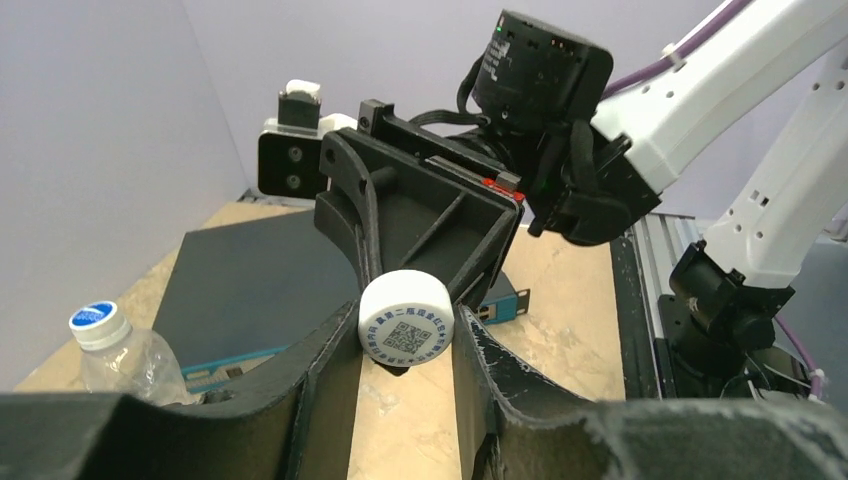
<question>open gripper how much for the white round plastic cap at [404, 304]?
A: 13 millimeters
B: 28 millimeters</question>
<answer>B</answer>
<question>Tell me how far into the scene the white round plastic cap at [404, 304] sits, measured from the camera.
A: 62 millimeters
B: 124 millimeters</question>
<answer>B</answer>
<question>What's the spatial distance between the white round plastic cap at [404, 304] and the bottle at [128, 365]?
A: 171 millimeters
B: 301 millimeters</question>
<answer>B</answer>
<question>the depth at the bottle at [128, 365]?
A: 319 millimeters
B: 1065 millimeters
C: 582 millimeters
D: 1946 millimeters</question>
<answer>A</answer>
